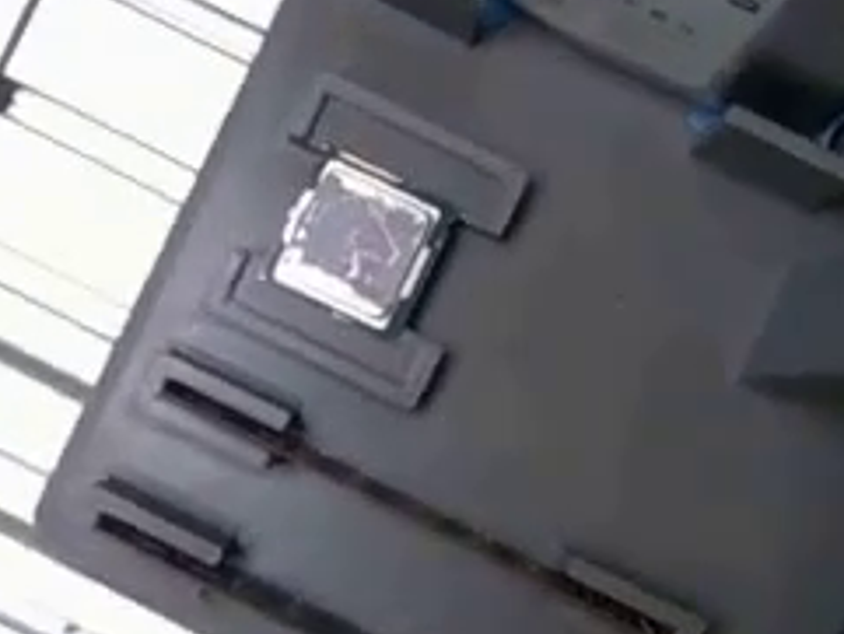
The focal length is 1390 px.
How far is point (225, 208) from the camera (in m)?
0.345
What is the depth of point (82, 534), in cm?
35.2
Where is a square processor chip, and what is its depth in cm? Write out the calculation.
Location: (362, 239)
Edges: (293, 210), (426, 273)
Size in pixels = √((426 − 293)² + (273 − 210)²) = 147 px
Physical size ≈ 3.6 cm
Distance from the camera = focal length × physical size ÷ size in pixels = 1390 × 3.6 ÷ 147 = 34.0 cm
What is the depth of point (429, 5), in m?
0.327
